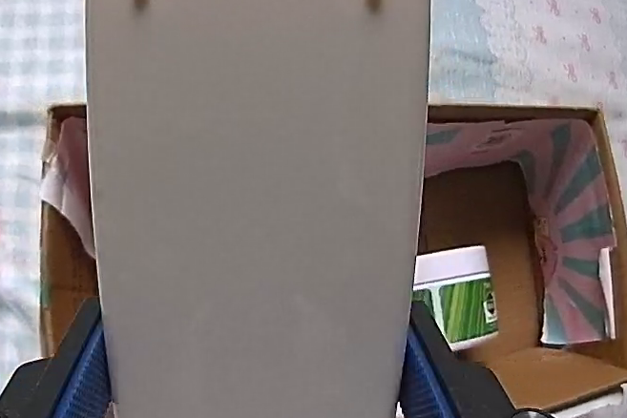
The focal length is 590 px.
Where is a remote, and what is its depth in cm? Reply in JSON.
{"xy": [255, 247], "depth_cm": 9.6}
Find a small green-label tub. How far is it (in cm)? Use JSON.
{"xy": [453, 295], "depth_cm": 31.1}
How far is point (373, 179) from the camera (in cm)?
9.4
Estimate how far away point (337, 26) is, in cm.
8.9
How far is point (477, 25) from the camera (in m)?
0.433
